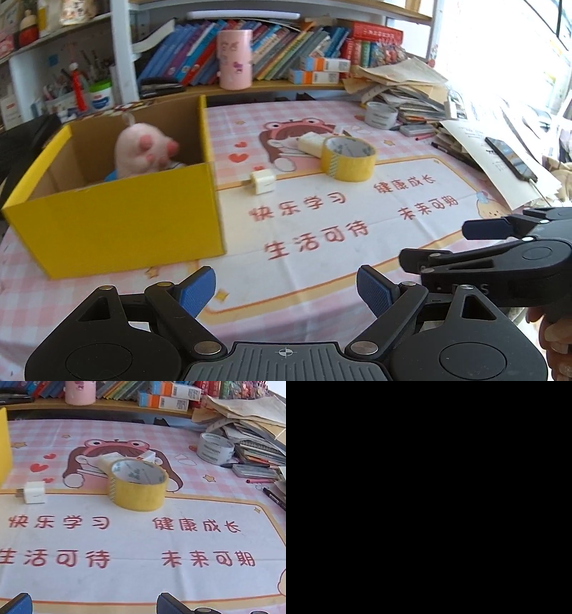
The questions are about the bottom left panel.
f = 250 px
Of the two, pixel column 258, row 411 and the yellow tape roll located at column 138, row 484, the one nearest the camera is the yellow tape roll located at column 138, row 484.
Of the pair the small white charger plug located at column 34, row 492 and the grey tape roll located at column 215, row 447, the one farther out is the grey tape roll.
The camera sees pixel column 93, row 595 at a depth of 23.8 centimeters.
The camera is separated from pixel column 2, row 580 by 23.0 centimeters.
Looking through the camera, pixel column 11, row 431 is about 56.2 centimeters away.
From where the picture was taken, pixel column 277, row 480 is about 53.5 centimeters away.
